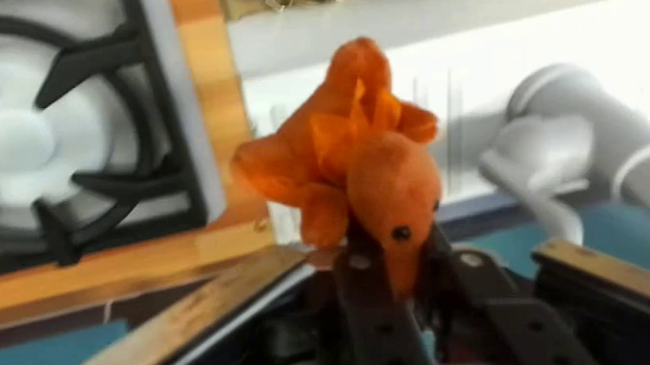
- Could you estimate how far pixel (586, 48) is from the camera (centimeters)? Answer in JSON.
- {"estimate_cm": 29.7}
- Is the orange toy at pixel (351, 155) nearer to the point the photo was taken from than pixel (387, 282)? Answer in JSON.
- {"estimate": false}
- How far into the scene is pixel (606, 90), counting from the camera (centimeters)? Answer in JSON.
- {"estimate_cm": 31.4}
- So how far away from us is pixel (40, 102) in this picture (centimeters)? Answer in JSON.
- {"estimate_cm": 22.3}
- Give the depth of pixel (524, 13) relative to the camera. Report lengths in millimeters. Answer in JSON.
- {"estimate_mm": 291}
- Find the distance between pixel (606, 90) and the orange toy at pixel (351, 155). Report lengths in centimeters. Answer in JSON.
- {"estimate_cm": 22.3}
